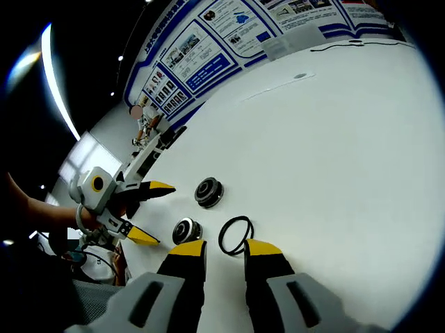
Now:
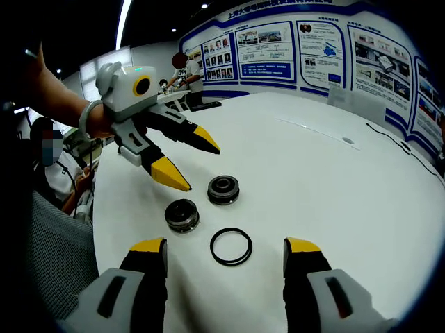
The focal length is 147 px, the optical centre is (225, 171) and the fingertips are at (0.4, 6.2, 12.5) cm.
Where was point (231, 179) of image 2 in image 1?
[208, 179]
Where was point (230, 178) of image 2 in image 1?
[207, 180]
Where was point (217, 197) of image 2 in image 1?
[204, 201]
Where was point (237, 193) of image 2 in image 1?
[220, 188]
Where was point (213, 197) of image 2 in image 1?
[202, 203]
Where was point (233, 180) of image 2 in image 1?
[210, 179]
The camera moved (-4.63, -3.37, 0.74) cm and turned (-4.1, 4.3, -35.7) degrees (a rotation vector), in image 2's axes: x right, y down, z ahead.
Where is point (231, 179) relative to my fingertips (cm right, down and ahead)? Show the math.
Same point in image 1: (208, 179)
Lens distortion: small
With the camera's turn undone = (208, 179) rotated by (4.1, -4.3, 35.7) degrees = (199, 154)
Parallax in x = 199 - 231 = -32 px
Pixels from centre = 199 - 225 = -26 px
Depth = (focal length · move right - pixels from centre · move ahead) / parallax = (147 · (-4.63) - (-26) · 0.74) / (-32) = (-680.61 - (-19.24)) / (-32) = -661.37 / (-32) = 20.7 cm
Right of the camera = (x - centre x) · depth / focal length = (231 - 225) · 20.7 / 147 = 0.8 cm
Down from the camera = (y - centre y) · depth / focal length = (179 - 171) · 20.7 / 147 = 1.1 cm
From the fingertips = (right, down, depth) - fingertips = (0.8, 1.1, 20.7) - (0.4, 6.2, 12.5) = (0.4, -5.1, 8.2) cm
If I closed now, would that point be between the fingertips? no
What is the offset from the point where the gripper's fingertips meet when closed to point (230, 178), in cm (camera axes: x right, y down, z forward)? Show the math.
Same point in image 1: (207, 180)
Lens distortion: small
With the camera's turn undone = (207, 180) rotated by (4.1, -4.3, 35.7) degrees = (198, 154)
Parallax in x = 198 - 230 = -32 px
Pixels from centre = 198 - 225 = -27 px
Depth = (focal length · move right - pixels from centre · move ahead) / parallax = (147 · (-4.63) - (-27) · 0.74) / (-32) = (-680.61 - (-19.98)) / (-32) = -660.63 / (-32) = 20.6 cm
Right of the camera = (x - centre x) · depth / focal length = (230 - 225) · 20.6 / 147 = 0.7 cm
Down from the camera = (y - centre y) · depth / focal length = (178 - 171) · 20.6 / 147 = 1.0 cm
From the fingertips = (right, down, depth) - fingertips = (0.7, 1.0, 20.6) - (0.4, 6.2, 12.5) = (0.3, -5.2, 8.1) cm
If I closed now, would that point be between the fingertips? no
